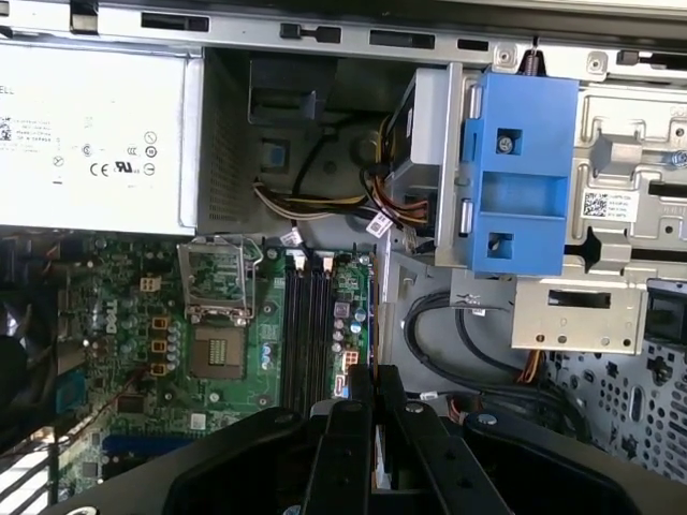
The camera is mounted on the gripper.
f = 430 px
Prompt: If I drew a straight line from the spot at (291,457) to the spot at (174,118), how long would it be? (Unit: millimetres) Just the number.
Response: 148

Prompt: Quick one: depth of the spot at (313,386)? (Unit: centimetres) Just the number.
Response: 33.2

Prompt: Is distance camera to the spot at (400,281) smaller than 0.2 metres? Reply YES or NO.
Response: NO.

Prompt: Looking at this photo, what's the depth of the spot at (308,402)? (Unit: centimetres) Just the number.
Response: 33.2

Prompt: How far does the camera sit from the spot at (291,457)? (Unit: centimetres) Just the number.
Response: 10.4

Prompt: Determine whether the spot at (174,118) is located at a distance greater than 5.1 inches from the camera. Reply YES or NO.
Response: YES.

